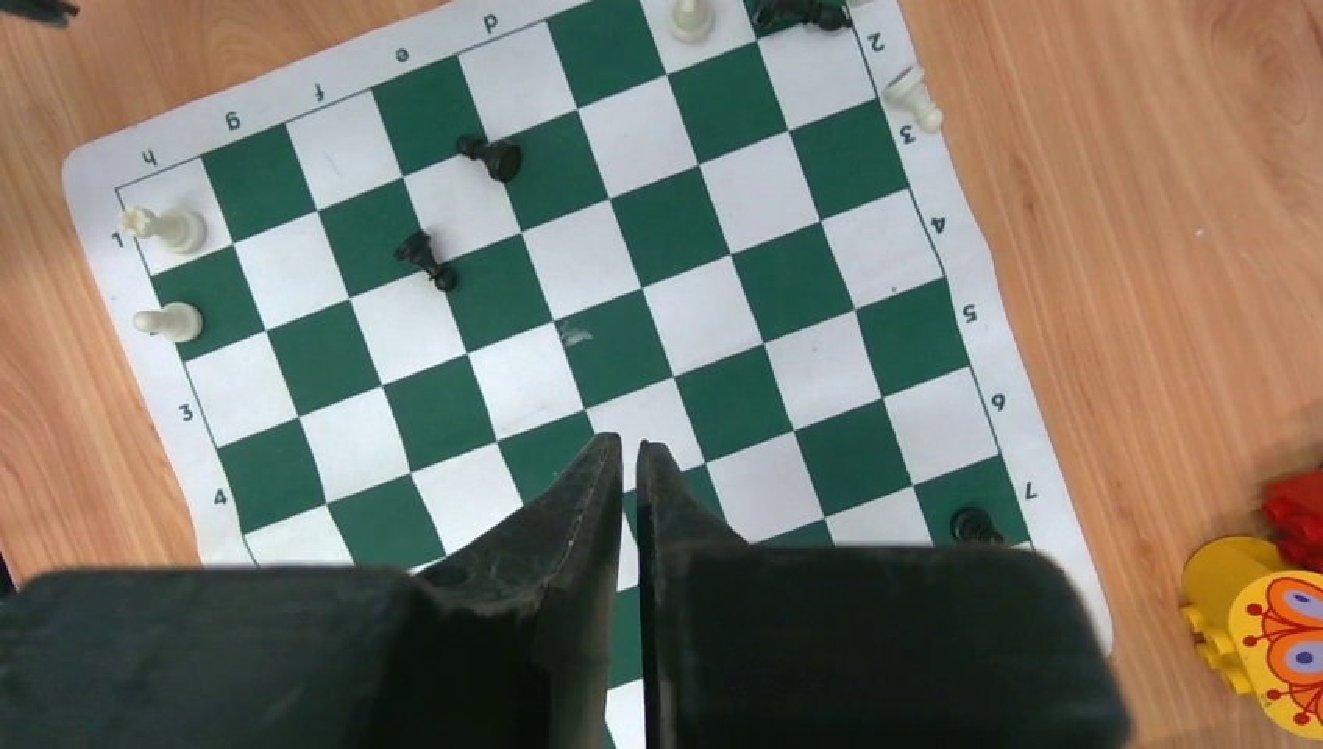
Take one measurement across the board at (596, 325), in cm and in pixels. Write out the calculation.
True size ≈ 35.8 cm
Edge pixels: (114, 325), (1008, 325)
Size in pixels = 1008 - 114 = 894 px
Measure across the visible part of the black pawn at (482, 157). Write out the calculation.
True size ≈ 2.5 cm
Edge pixels: (457, 152), (520, 165)
Size in pixels = √((520 - 457)² + (165 - 152)²) = 64 px
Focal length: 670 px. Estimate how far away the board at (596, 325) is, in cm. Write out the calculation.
Distance = focal length × true size / size in pixels = 670 × 35.8 / 894 = 26.8 cm
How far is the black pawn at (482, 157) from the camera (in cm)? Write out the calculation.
Distance = focal length × true size / size in pixels = 670 × 2.5 / 64 = 26.2 cm
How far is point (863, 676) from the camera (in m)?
0.03
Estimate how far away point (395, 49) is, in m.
0.26
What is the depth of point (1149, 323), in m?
0.26
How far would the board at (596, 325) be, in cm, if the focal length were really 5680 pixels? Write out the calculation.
Distance = focal length × true size / size in pixels = 5680 × 35.8 / 894 = 227.5 cm
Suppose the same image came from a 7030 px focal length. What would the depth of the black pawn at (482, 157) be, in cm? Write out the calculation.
Distance = focal length × true size / size in pixels = 7030 × 2.5 / 64 = 274.6 cm
